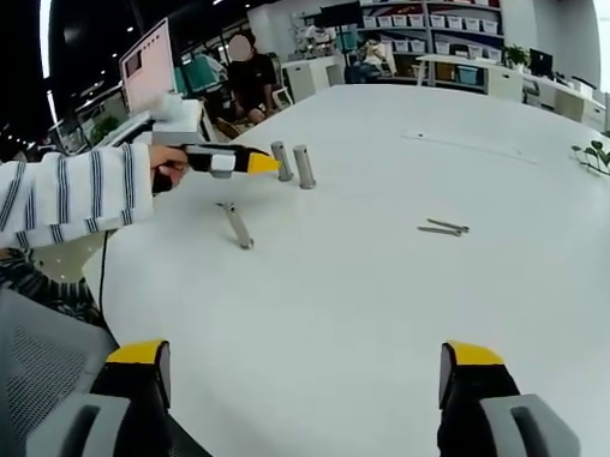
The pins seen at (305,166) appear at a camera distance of 35.9 centimetres.
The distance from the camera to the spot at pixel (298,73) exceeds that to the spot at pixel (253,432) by 289.1 centimetres.
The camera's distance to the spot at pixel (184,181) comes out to 51.8 centimetres.
